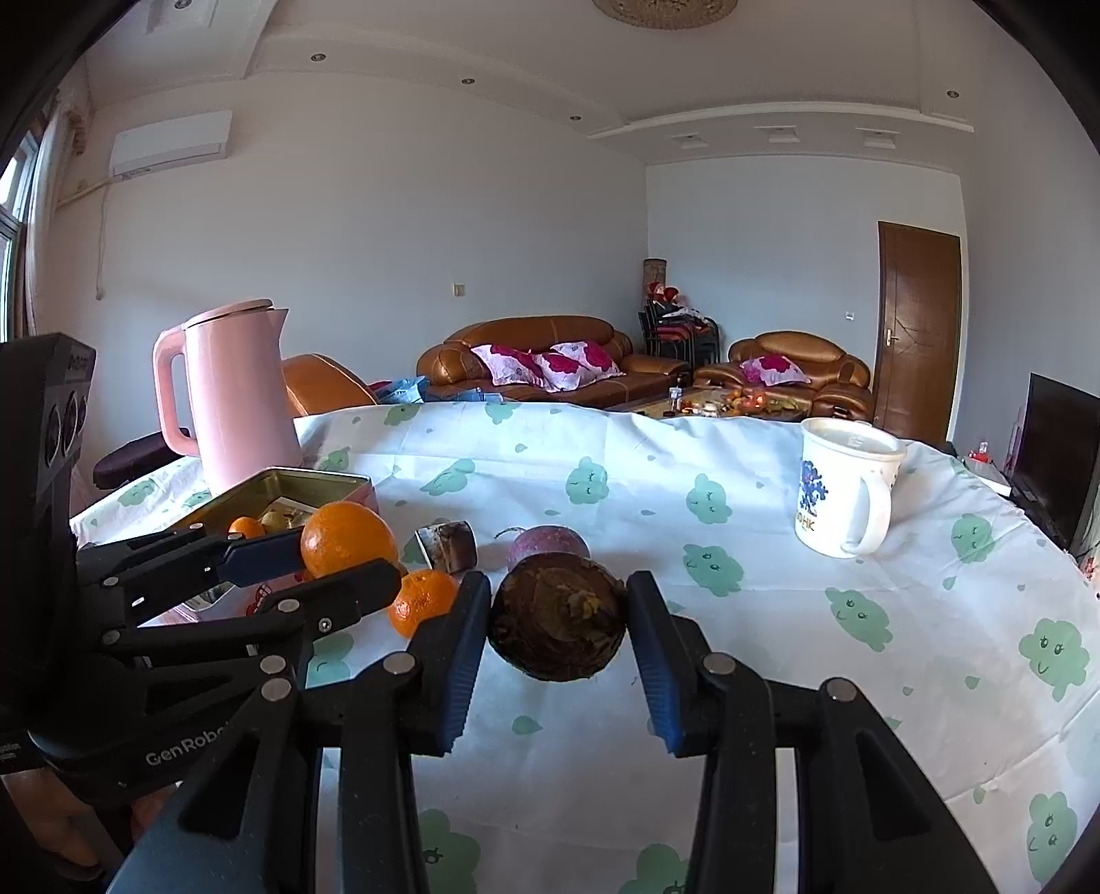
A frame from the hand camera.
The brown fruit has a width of 0.04 m.
